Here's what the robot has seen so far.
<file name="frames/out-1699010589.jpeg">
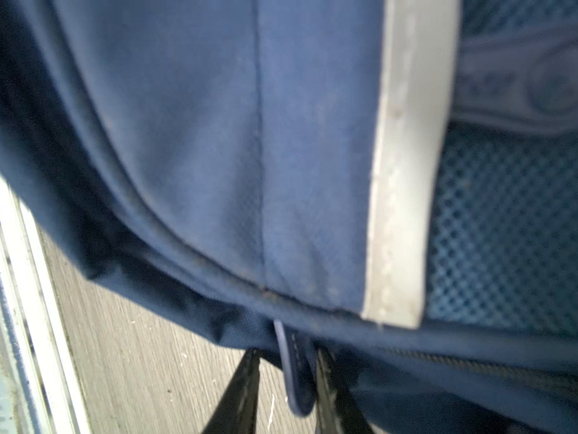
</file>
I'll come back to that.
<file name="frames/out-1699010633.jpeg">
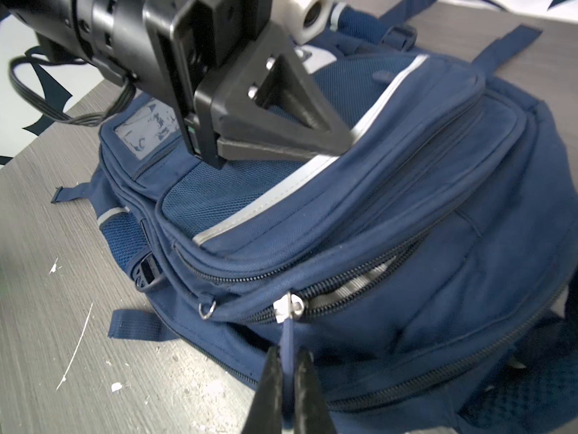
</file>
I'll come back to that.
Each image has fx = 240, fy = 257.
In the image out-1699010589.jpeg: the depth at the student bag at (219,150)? 0.052 m.
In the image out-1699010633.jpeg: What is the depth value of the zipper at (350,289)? 0.121 m.
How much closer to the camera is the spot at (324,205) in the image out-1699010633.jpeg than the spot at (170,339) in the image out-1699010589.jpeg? 0.037 m.
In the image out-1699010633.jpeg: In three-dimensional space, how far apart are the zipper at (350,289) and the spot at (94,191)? 0.265 m.
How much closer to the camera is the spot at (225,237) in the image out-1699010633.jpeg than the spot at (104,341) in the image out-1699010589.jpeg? 0.043 m.
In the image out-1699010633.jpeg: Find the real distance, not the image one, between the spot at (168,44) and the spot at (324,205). 0.094 m.
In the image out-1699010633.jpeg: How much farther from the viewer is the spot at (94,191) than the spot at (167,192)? 0.074 m.
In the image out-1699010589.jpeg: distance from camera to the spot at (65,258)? 0.183 m.
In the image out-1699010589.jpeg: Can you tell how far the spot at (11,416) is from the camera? 0.221 m.
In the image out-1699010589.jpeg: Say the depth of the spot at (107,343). 0.177 m.
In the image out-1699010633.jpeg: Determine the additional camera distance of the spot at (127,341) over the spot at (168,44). 0.147 m.
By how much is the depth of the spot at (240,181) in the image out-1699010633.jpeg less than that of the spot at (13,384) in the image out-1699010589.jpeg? 0.060 m.
